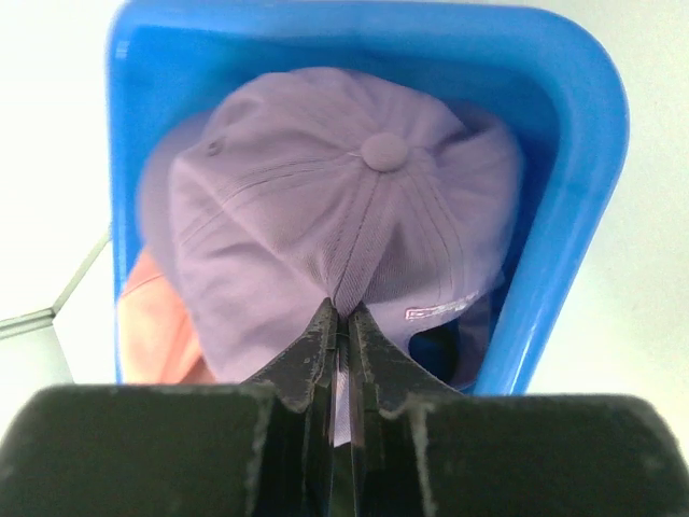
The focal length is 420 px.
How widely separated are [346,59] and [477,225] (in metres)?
0.093

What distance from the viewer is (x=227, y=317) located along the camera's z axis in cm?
17.0

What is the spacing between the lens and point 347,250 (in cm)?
14.4

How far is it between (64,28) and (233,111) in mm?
243

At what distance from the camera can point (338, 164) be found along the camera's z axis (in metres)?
0.157

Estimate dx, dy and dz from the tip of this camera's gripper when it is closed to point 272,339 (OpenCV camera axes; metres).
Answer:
(-0.027, 0.014, 0.011)

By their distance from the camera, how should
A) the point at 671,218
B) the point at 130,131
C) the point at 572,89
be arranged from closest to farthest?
1. the point at 572,89
2. the point at 671,218
3. the point at 130,131

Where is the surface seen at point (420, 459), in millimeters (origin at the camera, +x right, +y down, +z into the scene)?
(5, 15, 31)

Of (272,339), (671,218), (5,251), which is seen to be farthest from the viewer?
(5,251)

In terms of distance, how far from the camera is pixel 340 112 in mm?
166

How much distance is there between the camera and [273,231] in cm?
15.2

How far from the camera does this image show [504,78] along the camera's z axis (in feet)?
0.501

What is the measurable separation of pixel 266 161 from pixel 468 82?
0.086 metres

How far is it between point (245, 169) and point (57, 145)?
37.7 cm

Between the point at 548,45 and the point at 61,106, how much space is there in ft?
1.374

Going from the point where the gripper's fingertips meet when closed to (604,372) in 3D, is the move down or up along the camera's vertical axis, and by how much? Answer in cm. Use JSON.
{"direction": "down", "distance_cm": 5.2}

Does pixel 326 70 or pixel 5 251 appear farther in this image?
pixel 5 251

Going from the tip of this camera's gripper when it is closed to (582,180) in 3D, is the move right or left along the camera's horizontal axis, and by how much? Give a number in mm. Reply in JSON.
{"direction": "right", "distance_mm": 77}

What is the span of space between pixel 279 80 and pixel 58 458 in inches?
6.75

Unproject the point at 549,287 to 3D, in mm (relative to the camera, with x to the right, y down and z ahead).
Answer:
(69, 10, 143)

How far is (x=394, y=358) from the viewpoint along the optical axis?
0.302ft

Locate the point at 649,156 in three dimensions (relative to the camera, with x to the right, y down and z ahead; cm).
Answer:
(16.1, -5.4, 22.2)

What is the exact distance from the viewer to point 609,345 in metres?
0.249

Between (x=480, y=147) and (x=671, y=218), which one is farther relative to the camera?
(x=671, y=218)

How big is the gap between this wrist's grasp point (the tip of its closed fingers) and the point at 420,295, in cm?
2.8

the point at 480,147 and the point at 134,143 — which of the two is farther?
the point at 134,143

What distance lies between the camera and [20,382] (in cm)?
80.2
